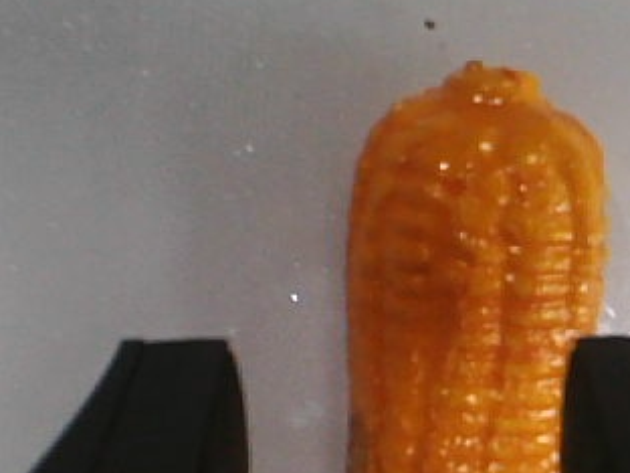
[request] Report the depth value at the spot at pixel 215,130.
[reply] About 19.4 cm from the camera.
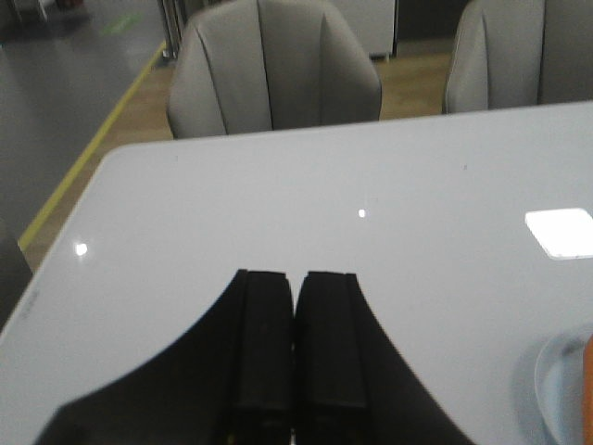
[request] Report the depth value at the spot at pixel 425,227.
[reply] About 61.3 cm from the camera.
